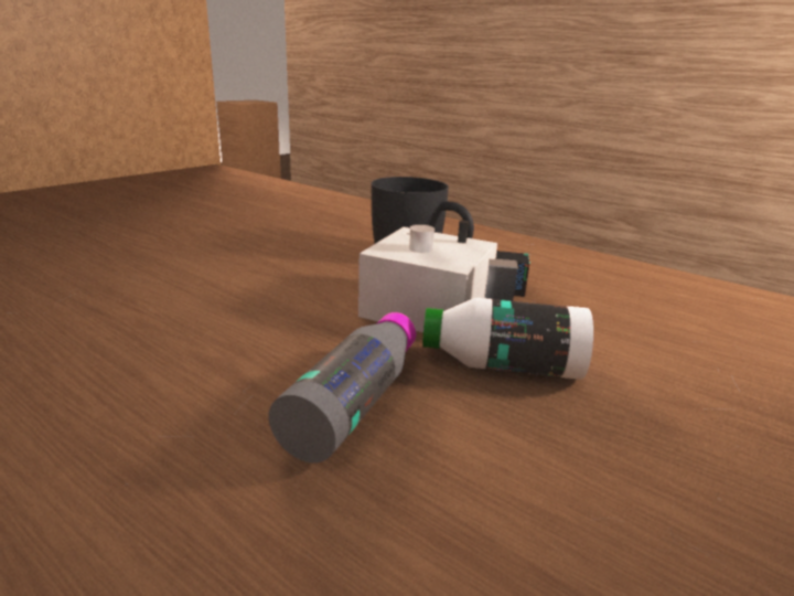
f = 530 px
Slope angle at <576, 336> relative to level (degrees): 52 deg
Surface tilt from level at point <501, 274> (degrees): 90 deg
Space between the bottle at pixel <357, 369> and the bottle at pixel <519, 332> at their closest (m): 0.006 m
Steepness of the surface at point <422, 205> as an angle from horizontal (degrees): 89 deg
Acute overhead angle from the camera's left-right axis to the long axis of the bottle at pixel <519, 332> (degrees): 8 deg
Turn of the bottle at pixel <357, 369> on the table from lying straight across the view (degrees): 66 deg
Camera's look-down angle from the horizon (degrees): 24 deg
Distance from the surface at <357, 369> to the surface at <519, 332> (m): 0.122 m
